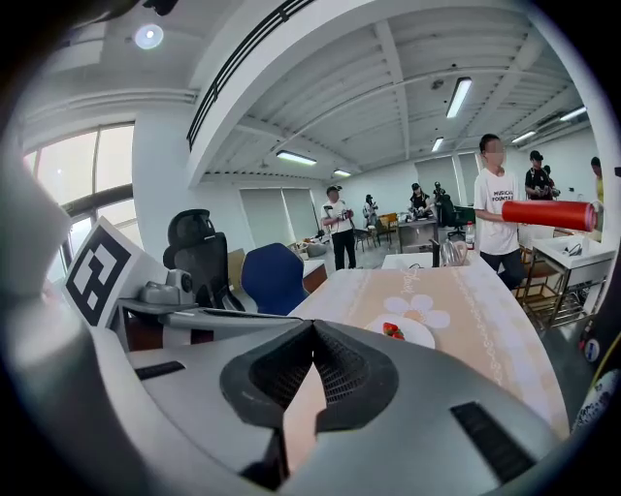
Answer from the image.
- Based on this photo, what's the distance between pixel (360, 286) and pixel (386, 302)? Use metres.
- They're about 0.13 m apart.
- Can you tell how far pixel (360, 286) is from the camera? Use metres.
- Somewhere near 0.49 m.
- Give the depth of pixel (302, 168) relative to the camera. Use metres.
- 3.98 m or so.
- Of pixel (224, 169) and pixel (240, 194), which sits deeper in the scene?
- Pixel (240, 194) lies farther out.
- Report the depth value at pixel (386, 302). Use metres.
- 0.37 m, roughly.
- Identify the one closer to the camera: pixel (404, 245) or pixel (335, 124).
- Pixel (335, 124).
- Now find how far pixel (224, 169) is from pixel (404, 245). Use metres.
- Roughly 4.36 m in a straight line.
